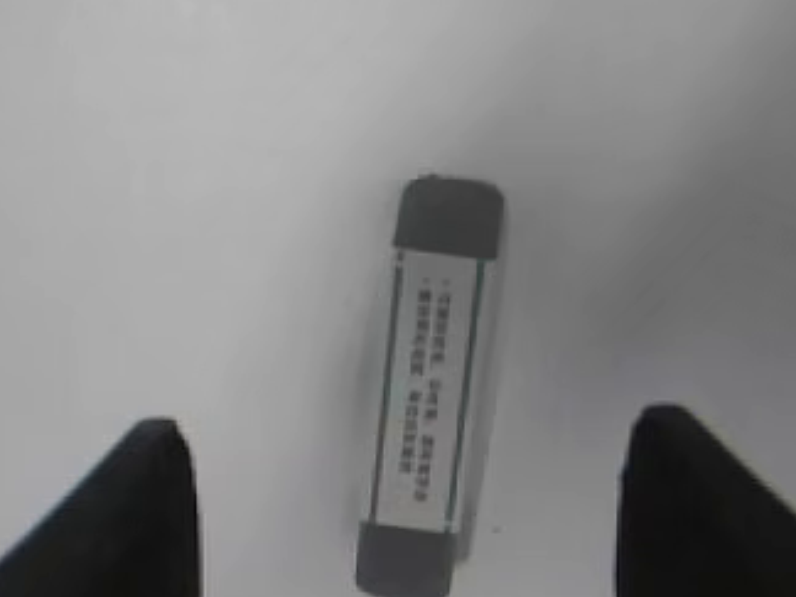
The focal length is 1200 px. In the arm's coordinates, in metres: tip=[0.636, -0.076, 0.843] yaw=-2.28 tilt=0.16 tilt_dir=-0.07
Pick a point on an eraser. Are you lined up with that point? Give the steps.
Eraser: at (436, 384)
Spot straight below the gripper: (442, 306)
Offset right in the image ≈ 0.000 m
Offset up in the image ≈ -0.012 m
Image right, in the arm's axes = (cos(yaw), sin(yaw)) = (cos(-2.28), sin(-2.28)) = (-0.651, -0.759)
Image up, in the arm's axes = (-sin(yaw), cos(yaw)) = (0.759, -0.651)
Move = offset right · image right + offset up · image up = 0.000 · (-0.651, -0.759) + (-0.012) · (0.759, -0.651) = (-0.009, 0.008) m
Target = tip + move = (0.636, -0.076) + (-0.009, 0.008) = (0.627, -0.068) m
Length of the move = √((-0.009)² + 0.008²) = 0.012 m
Lined up (within 0.02 m)? 0.012 < 0.02, so yes
